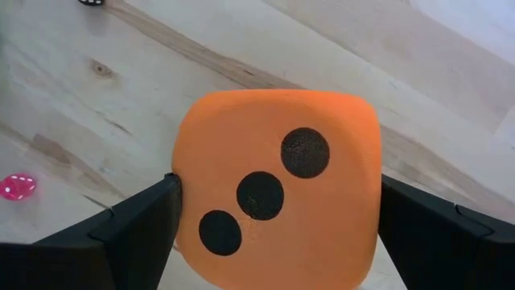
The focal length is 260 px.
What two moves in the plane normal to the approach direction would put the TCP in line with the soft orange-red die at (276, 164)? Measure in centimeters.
Left 0.4 cm; up 1.7 cm.
